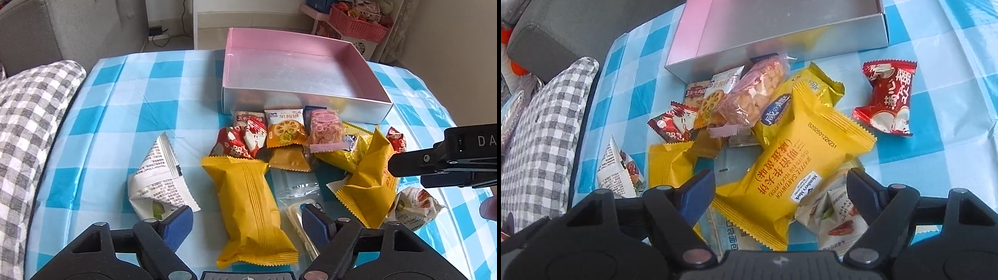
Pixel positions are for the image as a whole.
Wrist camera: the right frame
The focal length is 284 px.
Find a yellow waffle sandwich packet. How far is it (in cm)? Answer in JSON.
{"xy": [802, 165], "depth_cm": 18.3}
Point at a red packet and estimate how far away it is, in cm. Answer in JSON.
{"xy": [887, 98], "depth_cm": 21.0}
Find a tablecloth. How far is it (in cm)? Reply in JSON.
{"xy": [992, 20], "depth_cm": 22.0}
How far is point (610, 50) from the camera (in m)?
0.515
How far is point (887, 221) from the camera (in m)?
0.070
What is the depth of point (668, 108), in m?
0.351
